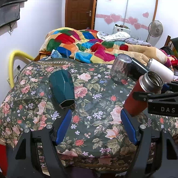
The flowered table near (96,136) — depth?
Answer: around 18.0 centimetres
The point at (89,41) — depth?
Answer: around 75.6 centimetres
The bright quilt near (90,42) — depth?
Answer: around 73.6 centimetres
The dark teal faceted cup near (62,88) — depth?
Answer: around 20.0 centimetres
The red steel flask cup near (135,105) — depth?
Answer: around 16.6 centimetres
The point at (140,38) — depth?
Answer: around 161.0 centimetres
